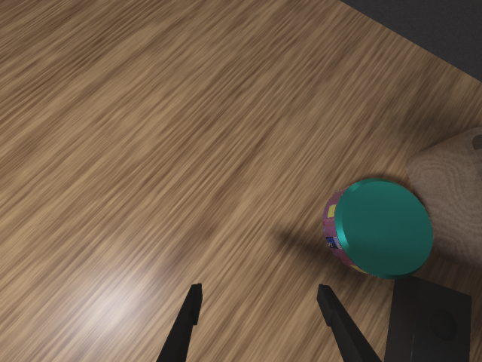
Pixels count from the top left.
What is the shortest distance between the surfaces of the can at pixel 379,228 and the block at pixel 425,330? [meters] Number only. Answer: 0.007
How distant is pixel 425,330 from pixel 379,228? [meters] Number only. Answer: 0.084
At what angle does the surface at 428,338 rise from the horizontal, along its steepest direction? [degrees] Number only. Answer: 0
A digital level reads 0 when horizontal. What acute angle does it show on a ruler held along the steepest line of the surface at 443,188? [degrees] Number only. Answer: 90
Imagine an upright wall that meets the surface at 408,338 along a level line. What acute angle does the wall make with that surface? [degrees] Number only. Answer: 1
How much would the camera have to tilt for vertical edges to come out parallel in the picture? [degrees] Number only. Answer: 75
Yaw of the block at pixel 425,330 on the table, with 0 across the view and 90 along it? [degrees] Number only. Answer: 71
